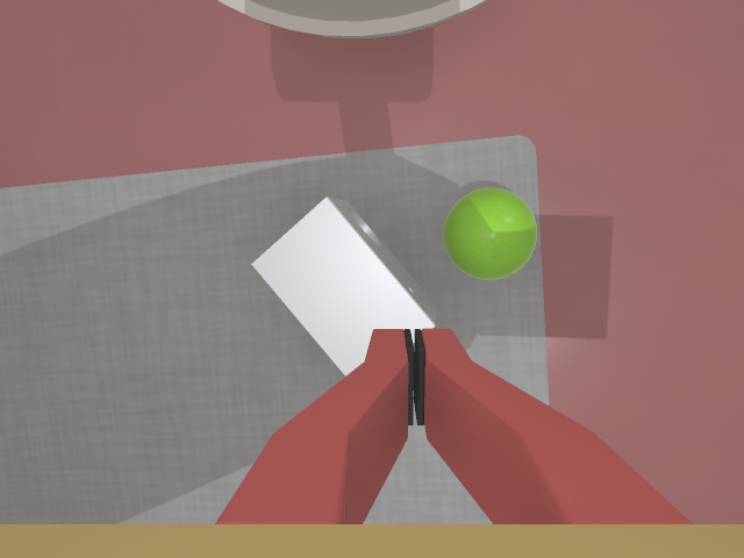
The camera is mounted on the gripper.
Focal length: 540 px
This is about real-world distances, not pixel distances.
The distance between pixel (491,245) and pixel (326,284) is 68 millimetres.
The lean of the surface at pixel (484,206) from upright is 51°.
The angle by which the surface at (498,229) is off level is 9°.
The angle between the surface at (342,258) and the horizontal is 0°.
